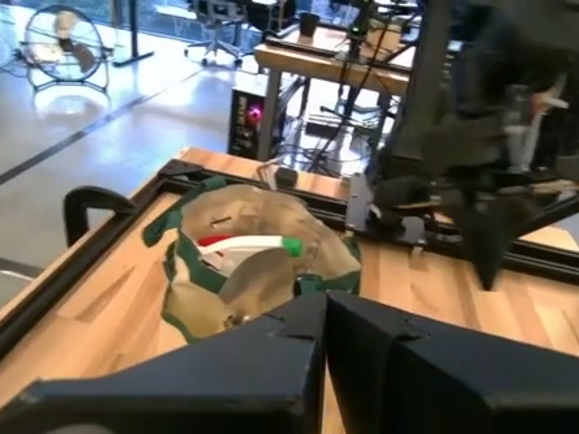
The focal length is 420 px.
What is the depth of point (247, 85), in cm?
257.9
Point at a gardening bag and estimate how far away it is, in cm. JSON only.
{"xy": [213, 301], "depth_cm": 32.2}
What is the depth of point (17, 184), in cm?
223.1
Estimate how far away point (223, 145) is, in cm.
302.6
